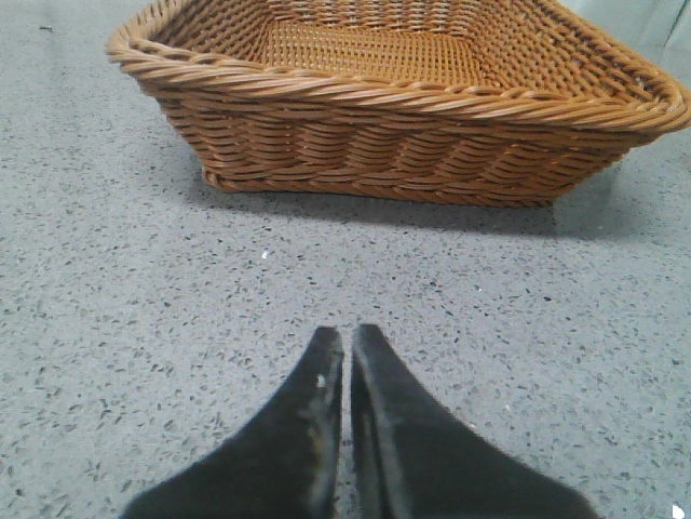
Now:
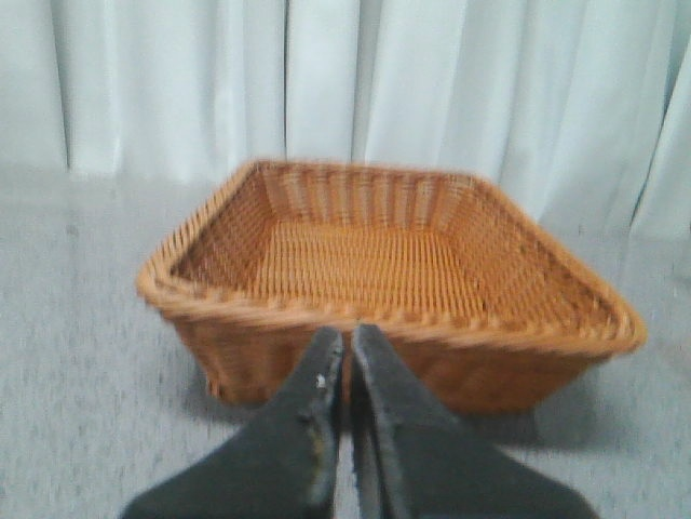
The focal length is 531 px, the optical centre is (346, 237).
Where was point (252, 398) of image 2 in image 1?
[252, 186]
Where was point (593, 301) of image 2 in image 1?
[638, 83]
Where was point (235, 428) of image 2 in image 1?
[236, 214]
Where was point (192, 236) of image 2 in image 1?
[173, 9]
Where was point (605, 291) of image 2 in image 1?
[654, 67]
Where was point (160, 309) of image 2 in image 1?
[135, 71]
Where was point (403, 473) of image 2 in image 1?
on the gripper
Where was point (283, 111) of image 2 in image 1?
out of view
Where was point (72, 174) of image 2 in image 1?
out of view
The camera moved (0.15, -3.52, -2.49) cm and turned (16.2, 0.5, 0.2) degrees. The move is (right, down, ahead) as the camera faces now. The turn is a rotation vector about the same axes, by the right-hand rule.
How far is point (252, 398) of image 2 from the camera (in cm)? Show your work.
In image 1: (252, 186)
Lens distortion: small
Corrected for the turn = (252, 186) rotated by (-16.2, -0.5, -0.2) degrees = (246, 338)
Disparity in y = 338 - 398 = -60 px
Pixels from centre = 338 - 237 = 101 px
Depth = (focal length * move down - pixels from centre * move ahead) / disparity = (531 * (-3.52) - 101 * (-2.49)) / (-60) = (-1869.12 - (-251.49)) / (-60) = -1617.63 / (-60) = 27.0 cm
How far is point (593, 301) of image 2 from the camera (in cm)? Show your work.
In image 1: (638, 83)
Lens distortion: small
Corrected for the turn = (638, 83) rotated by (-16.2, -0.5, -0.2) degrees = (620, 237)
Disparity in y = 237 - 301 = -64 px
Pixels from centre = 237 - 237 = 0 px
Depth = (focal length * move down - pixels from centre * move ahead) / disparity = (531 * (-3.52) - 0 * (-2.49)) / (-64) = (-1869.12 - 0) / (-64) = -1869.12 / (-64) = 29.2 cm
